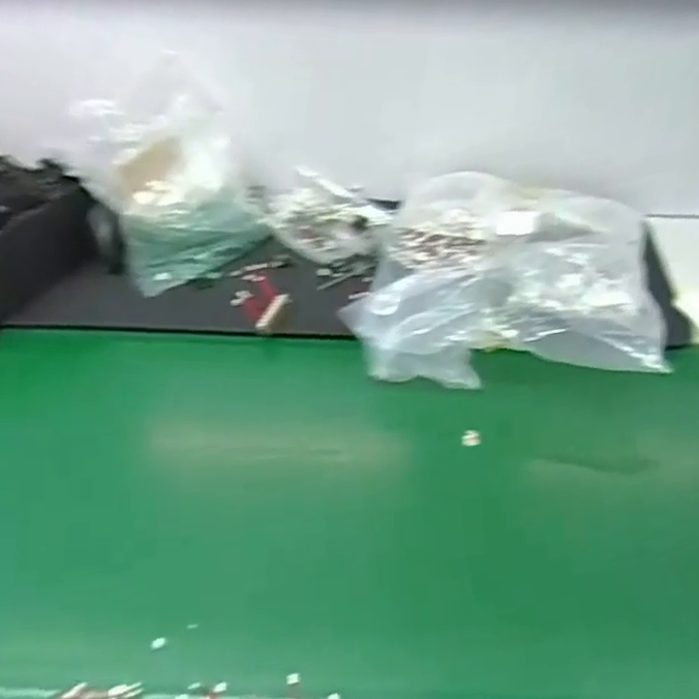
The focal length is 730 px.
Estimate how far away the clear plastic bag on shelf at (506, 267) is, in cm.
79.6
